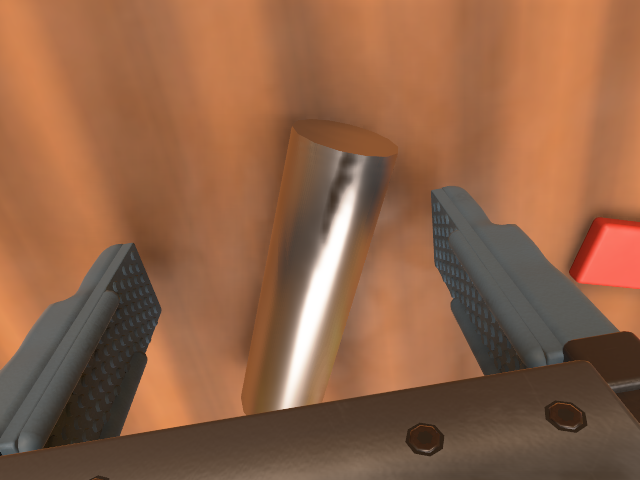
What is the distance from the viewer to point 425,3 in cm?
13.4

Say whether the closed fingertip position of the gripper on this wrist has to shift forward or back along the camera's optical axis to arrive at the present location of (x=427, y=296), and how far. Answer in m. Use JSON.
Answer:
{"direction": "forward", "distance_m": 0.032}

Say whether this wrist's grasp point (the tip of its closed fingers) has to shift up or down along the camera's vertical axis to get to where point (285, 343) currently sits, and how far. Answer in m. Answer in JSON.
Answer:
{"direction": "down", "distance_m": 0.030}

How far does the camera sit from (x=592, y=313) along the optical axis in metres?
0.086

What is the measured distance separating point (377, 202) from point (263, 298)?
0.051 meters

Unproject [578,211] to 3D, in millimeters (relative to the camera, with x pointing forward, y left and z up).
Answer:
(170, -95, 11)

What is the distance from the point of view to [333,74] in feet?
0.465

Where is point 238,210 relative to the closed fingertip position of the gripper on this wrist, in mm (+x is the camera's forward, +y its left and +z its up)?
(8, 18, 14)

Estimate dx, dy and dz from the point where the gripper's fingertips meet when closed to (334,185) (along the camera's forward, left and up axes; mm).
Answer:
(-28, -14, 19)

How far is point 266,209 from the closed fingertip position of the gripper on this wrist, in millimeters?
19

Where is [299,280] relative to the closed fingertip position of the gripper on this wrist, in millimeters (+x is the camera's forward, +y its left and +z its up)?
(-12, -4, -8)

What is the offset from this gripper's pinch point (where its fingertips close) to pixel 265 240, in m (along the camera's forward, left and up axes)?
(0.015, 0.010, 0.004)

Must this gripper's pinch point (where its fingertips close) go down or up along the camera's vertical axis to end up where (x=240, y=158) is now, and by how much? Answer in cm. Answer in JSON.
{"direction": "up", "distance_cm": 3.1}

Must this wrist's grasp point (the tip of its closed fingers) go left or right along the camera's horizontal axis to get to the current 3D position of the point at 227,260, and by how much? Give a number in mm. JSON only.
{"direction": "left", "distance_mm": 24}

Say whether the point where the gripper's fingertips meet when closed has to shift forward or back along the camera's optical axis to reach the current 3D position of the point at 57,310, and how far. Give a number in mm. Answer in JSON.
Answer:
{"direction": "back", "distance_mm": 36}

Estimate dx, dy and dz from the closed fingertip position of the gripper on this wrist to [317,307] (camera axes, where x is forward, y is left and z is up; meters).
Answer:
(-0.008, -0.009, -0.017)

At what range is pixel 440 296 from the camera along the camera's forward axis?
185 millimetres

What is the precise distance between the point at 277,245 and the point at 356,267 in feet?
0.083

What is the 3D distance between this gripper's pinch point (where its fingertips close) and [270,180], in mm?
26

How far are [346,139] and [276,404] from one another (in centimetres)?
9.6
